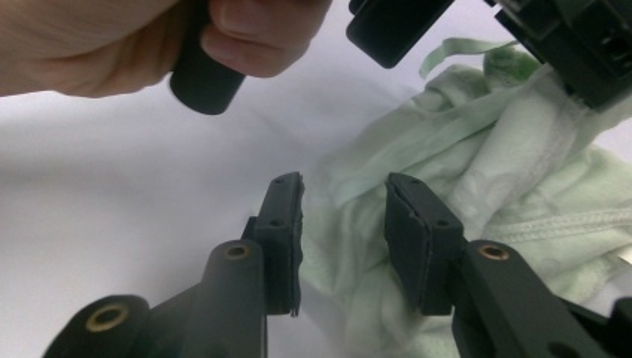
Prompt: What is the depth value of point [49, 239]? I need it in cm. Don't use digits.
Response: Fifteen centimetres

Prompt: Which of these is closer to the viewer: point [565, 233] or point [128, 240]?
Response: Point [565, 233]

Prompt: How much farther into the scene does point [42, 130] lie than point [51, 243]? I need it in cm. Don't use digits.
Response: Four centimetres

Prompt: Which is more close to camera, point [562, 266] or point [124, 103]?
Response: Point [562, 266]

